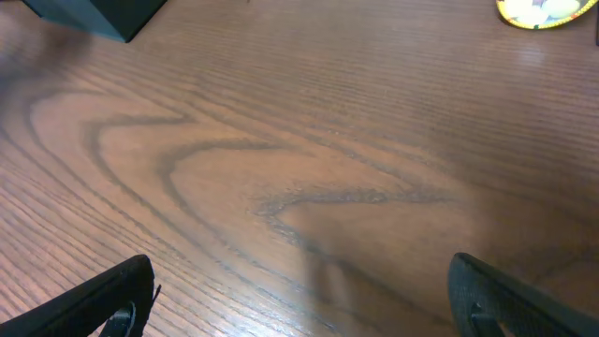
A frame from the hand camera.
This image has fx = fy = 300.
[request] Give the pixel coordinates of the dark teal matte cardboard box.
[reply] (94, 14)
